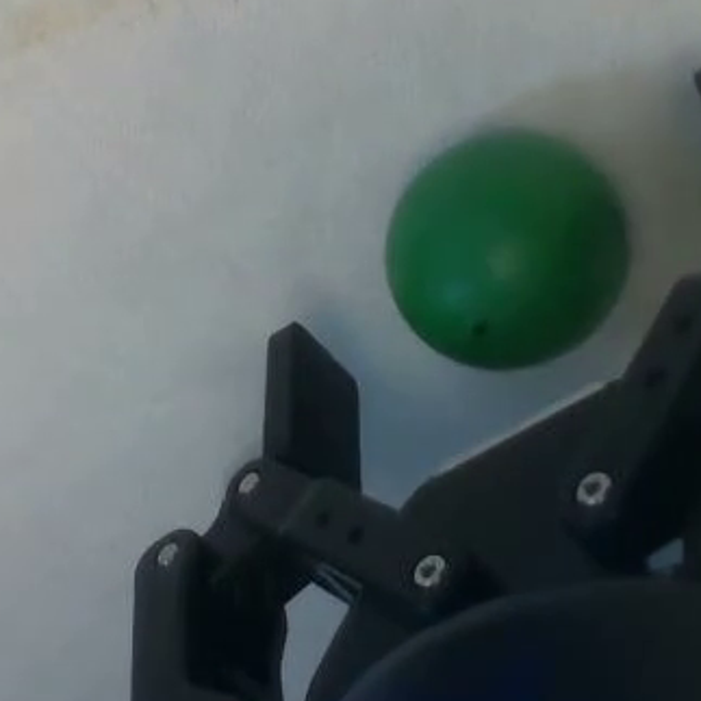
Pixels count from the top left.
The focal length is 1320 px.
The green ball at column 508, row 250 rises 4.0 cm from the tabletop.
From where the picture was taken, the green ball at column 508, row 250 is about 21.8 cm away.
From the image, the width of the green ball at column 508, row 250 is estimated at 4.2 cm.
